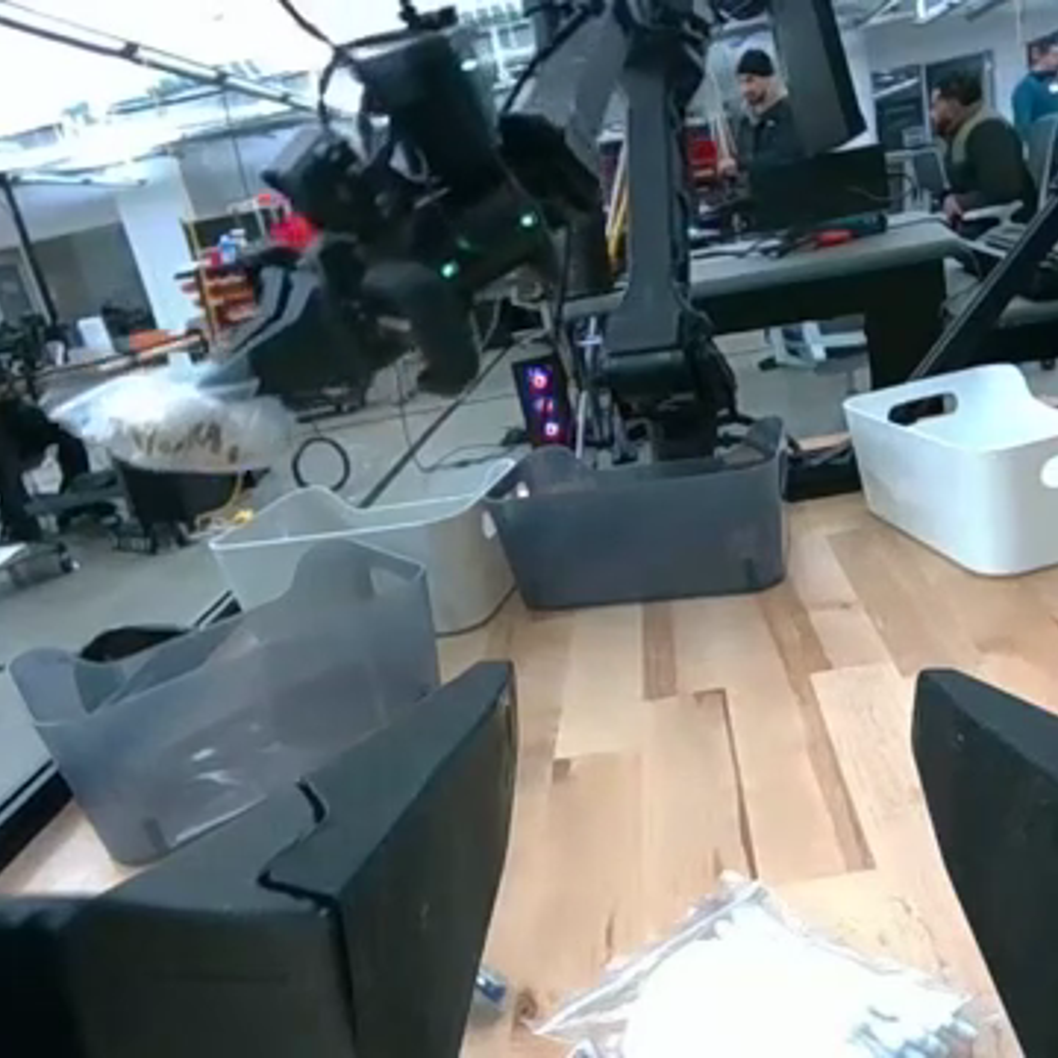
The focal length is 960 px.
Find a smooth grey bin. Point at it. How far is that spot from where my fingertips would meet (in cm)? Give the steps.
Where the fingertips would meet: at (719, 704), depth ≈ 11.0 cm
Smooth grey bin: at (183, 730), depth ≈ 40.2 cm
Forward = object depth - fingertip depth = 40.2 - 11.0 = 29.2 cm
Right of the fingertips ≈ -20.0 cm
Down from the fingertips ≈ 6.3 cm
Straight-line distance = sqrt(forward^2 + right^2 + down^2) = sqrt(29.2^2 + (-20.0)^2 + 6.3^2) = 35.9 cm
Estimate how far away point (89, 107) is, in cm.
356.5
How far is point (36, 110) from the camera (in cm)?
353.7
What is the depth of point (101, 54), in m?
3.516
